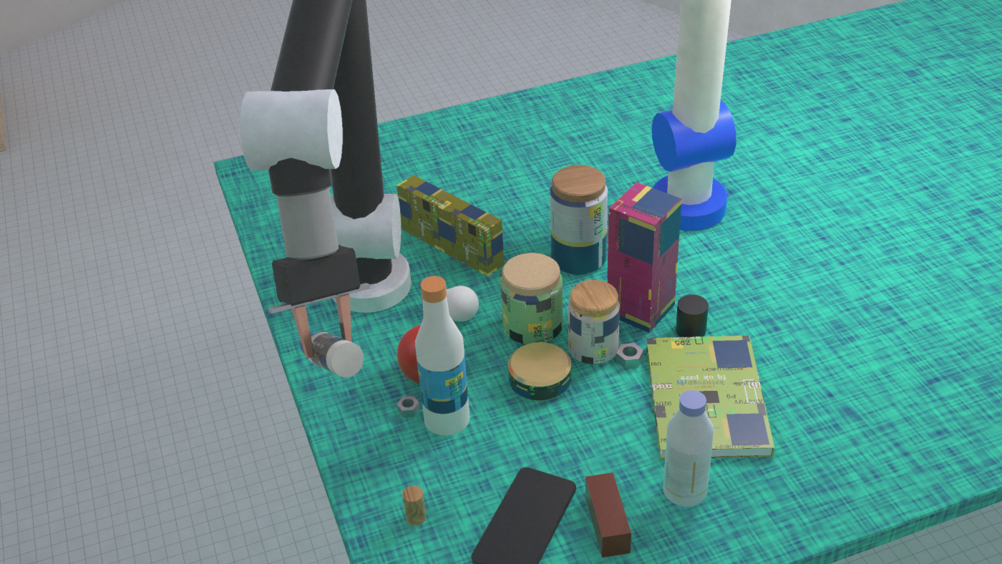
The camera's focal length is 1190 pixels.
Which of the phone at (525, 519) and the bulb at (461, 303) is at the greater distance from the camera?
bulb
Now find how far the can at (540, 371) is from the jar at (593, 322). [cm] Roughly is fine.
10
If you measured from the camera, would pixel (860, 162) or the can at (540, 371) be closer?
can at (540, 371)
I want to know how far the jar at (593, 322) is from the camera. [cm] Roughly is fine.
158
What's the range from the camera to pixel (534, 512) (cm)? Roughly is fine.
143
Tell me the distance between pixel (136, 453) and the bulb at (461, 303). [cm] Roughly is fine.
132
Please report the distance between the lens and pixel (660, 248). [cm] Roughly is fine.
160
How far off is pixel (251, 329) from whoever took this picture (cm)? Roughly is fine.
300
